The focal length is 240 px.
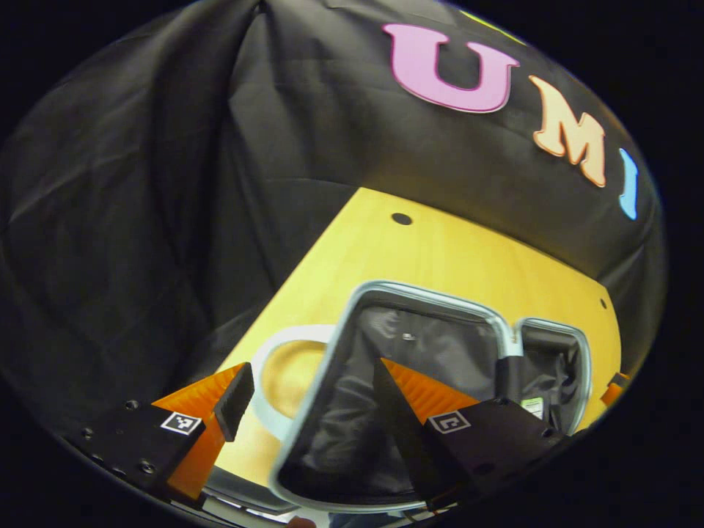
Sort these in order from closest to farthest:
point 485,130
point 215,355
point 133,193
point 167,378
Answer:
1. point 133,193
2. point 485,130
3. point 167,378
4. point 215,355

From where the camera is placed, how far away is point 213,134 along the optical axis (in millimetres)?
435

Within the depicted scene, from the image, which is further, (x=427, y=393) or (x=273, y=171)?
(x=273, y=171)

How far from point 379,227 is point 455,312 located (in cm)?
27.3

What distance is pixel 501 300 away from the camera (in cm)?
36.9

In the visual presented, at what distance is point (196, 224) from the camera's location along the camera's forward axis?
0.518 metres

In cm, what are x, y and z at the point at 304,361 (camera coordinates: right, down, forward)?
(-5.1, 12.8, 24.4)

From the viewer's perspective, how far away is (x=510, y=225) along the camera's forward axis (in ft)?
1.780

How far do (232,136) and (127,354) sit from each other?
75.4 cm

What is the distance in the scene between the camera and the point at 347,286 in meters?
0.348

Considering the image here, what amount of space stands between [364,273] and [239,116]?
1.864 feet

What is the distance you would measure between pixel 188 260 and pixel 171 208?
0.186 metres

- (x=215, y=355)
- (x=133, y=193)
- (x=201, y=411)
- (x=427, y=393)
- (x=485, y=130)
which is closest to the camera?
(x=201, y=411)

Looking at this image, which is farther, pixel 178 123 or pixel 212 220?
pixel 212 220

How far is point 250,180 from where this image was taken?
599 millimetres

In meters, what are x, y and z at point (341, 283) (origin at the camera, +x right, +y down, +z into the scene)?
(-0.016, 0.033, 0.351)

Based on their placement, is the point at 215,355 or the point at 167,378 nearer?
the point at 167,378

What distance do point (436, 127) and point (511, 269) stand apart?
0.396 m

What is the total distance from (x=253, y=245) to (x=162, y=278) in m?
0.334

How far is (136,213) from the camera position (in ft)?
1.056

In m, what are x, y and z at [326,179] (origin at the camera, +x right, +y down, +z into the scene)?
(-0.065, -0.275, 0.629)

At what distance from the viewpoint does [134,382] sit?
387mm

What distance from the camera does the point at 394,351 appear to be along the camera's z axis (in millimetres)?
237
